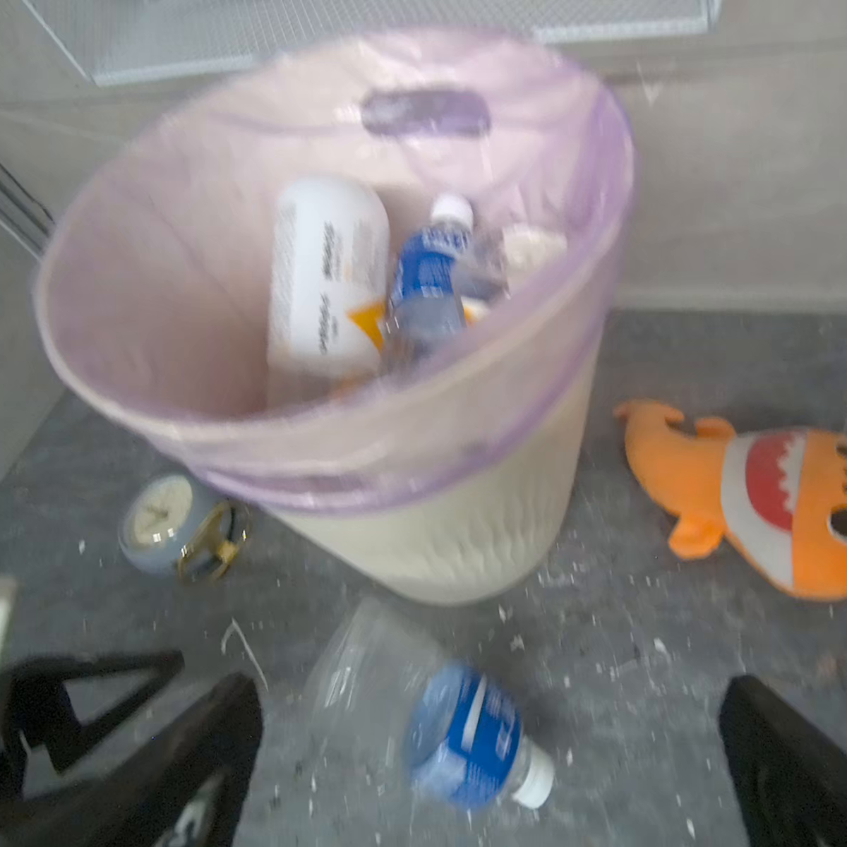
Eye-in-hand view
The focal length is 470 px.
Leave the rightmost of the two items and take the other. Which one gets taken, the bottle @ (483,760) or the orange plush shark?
the bottle
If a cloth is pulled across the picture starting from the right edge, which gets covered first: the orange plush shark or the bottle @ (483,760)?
the orange plush shark
